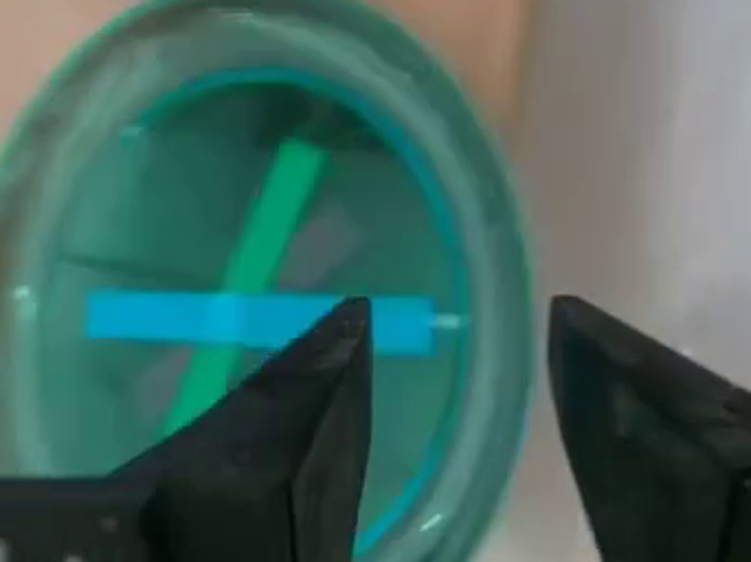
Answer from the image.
lateral move to align with the green plate at column 249, row 251:
Left by 4.9 centimeters
